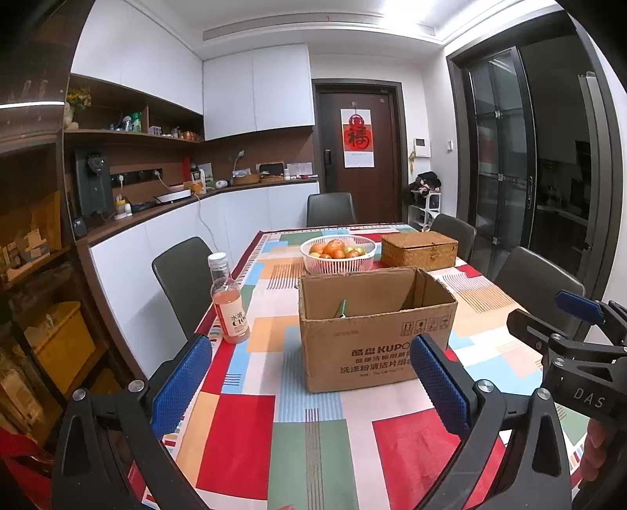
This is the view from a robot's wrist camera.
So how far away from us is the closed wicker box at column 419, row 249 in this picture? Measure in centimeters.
Looks like 70.1 cm.
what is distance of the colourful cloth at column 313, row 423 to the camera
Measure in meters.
Somewhere near 0.305 m.
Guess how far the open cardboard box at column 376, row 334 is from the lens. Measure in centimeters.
The open cardboard box at column 376, row 334 sits about 30.8 cm away.
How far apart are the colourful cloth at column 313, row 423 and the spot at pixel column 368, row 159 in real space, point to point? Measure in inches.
About 101.7 in.
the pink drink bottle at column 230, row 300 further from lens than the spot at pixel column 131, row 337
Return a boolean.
false
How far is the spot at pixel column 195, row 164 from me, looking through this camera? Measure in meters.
That's 2.157 m.
